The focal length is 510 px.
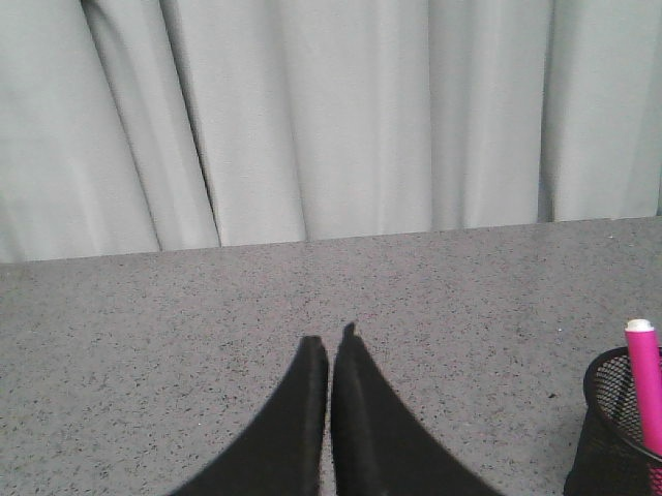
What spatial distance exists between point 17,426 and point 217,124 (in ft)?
1.061

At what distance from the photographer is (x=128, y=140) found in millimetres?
561

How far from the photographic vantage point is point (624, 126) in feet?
1.906

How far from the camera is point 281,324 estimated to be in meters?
0.484

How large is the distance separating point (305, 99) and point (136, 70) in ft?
0.583

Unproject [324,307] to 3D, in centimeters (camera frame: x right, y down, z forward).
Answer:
(-0.7, 7.9, 50.6)

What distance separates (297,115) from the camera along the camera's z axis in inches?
22.90

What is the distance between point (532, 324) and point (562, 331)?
2.5 cm

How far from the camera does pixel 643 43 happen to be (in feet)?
1.752

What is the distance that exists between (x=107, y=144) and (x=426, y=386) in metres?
0.408

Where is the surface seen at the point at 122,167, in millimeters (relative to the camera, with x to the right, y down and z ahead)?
(-230, -66, 564)

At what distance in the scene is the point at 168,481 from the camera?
348 millimetres

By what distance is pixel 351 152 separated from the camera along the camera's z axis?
593mm

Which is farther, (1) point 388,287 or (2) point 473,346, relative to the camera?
(1) point 388,287

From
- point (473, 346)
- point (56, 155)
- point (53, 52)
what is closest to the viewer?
point (473, 346)

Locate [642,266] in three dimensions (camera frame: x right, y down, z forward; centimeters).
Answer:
(33.0, 4.1, 54.6)

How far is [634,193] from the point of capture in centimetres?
62.5

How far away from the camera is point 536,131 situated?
0.592 meters

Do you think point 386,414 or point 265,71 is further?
point 265,71

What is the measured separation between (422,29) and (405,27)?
0.021 meters

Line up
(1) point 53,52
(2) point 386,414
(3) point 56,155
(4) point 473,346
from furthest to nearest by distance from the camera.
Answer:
(3) point 56,155 → (1) point 53,52 → (4) point 473,346 → (2) point 386,414

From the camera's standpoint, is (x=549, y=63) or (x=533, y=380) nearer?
(x=533, y=380)

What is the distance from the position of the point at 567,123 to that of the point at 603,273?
177mm
